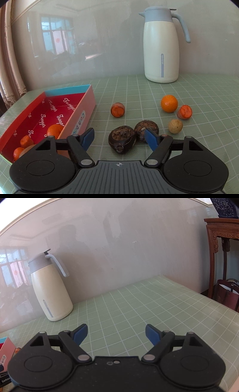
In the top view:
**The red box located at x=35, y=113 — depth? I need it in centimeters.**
24.7 centimeters

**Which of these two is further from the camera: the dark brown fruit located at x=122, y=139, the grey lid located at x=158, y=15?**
The grey lid

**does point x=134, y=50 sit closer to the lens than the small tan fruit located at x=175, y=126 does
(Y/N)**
N

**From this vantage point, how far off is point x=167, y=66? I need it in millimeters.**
317 millimeters

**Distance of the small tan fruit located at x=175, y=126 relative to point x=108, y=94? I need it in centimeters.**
22.3 centimeters

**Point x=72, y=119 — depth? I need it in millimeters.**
167 millimeters

